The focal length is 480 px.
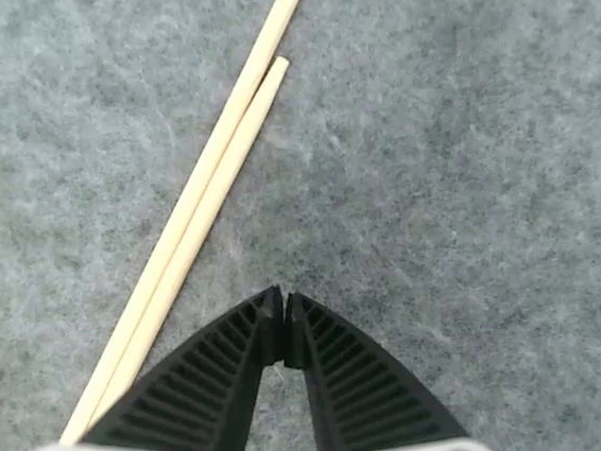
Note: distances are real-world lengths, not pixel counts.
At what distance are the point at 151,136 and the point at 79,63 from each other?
30 millimetres

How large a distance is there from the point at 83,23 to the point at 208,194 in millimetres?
63

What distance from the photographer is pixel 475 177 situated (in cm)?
13.3

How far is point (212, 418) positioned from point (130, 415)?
0.046 ft

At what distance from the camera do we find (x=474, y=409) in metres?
0.132

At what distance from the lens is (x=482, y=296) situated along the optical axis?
0.132 meters

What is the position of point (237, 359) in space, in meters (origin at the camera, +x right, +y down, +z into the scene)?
(-0.013, 0.028, 0.101)

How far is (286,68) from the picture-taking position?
0.446 feet

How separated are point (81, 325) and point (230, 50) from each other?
9.0cm

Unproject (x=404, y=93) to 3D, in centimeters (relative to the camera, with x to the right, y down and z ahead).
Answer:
(2.9, -3.7, 13.4)

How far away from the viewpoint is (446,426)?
82 mm

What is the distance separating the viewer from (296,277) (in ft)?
0.446

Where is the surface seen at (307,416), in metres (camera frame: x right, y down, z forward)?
(0.002, 0.053, 0.135)

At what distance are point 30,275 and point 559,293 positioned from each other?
150 mm

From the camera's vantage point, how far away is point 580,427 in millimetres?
130

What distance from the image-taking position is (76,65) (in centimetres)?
14.1

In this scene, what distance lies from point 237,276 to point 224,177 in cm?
2.8

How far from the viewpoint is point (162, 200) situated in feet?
0.457
